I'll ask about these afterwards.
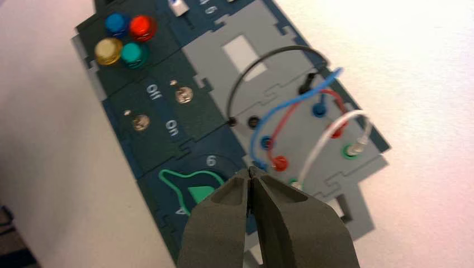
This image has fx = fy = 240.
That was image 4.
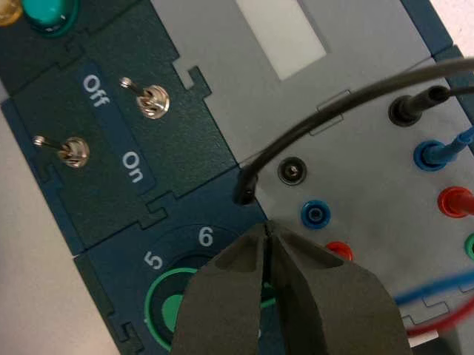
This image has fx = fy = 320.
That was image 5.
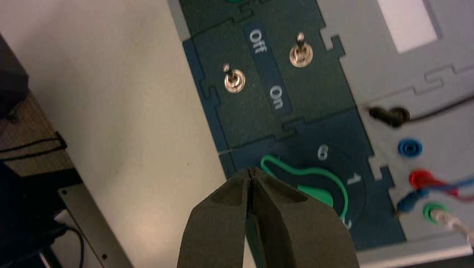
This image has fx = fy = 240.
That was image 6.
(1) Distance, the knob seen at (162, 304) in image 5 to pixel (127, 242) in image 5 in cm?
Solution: 4.1 cm
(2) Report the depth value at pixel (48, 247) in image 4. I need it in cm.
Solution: 33.4 cm
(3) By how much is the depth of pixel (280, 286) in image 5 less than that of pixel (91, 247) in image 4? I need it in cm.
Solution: 20.6 cm
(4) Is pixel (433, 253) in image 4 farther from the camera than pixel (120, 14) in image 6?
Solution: no
